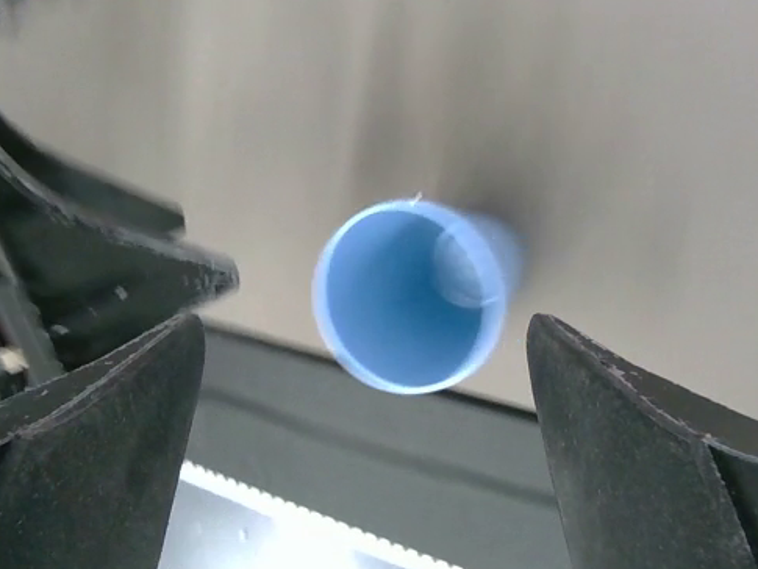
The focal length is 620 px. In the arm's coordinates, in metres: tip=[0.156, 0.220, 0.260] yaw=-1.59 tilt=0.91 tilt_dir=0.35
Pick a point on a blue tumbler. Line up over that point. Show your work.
Blue tumbler: at (416, 279)
Going straight down, the gripper lands at: (540, 261)
Gap right in the picture ≈ -0.070 m
Gap up in the picture ≈ -0.011 m
Picture right, in the arm's axes = (cos(yaw), sin(yaw)) = (cos(-1.59), sin(-1.59)) = (-0.019, -1.000)
Picture up, in the arm's axes = (-sin(yaw), cos(yaw)) = (1.000, -0.019)
Move = gap right · picture right + gap up · picture up = -0.070 · (-0.019, -1.000) + (-0.011) · (1.000, -0.019) = (-0.010, 0.070) m
Target = tip + move = (0.156, 0.220) + (-0.010, 0.070) = (0.146, 0.290) m
Length of the move = √((-0.010)² + 0.070²) = 0.071 m
Lined up before moving (within 0.02 m)? 0.071 ≥ 0.02, so no
